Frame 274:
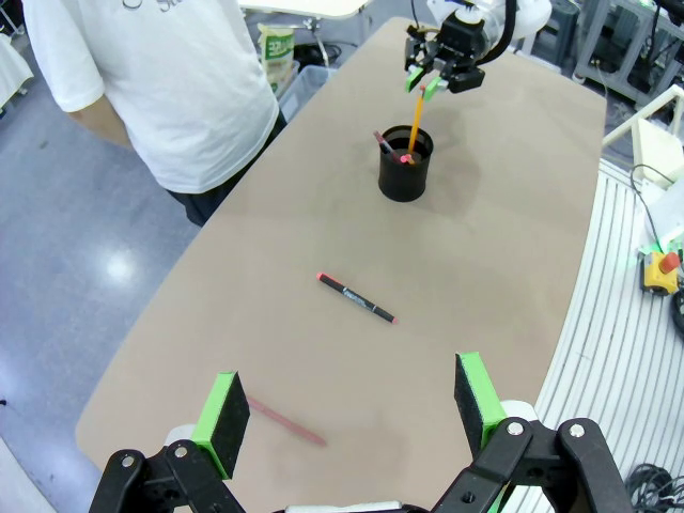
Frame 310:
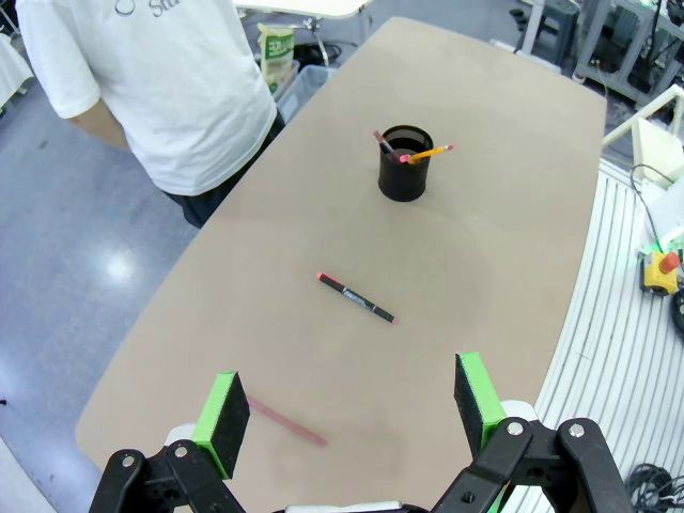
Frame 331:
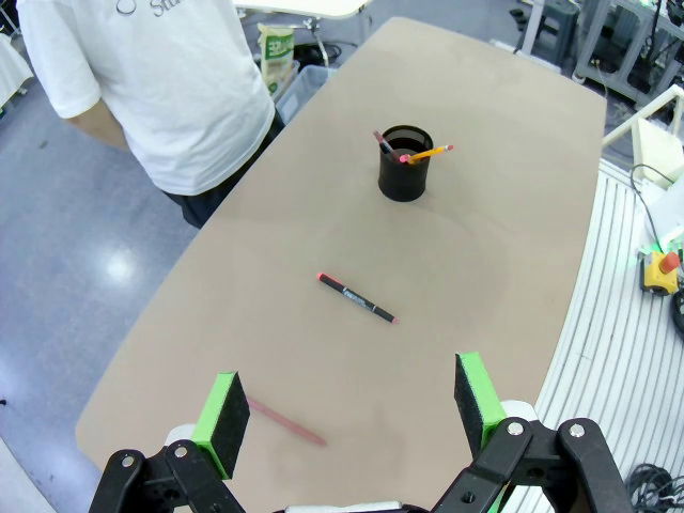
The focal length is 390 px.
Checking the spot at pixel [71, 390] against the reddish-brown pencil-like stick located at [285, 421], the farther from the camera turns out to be the spot at pixel [71, 390].
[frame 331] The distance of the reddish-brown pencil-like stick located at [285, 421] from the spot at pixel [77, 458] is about 1540 mm.
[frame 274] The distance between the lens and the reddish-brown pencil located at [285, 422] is 503 mm.
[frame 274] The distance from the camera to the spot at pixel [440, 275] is 586 mm.
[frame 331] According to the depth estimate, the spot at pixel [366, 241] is 617 mm from the camera.
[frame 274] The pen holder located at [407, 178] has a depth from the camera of 592 mm.
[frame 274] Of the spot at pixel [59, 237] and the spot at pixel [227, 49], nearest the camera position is the spot at pixel [227, 49].
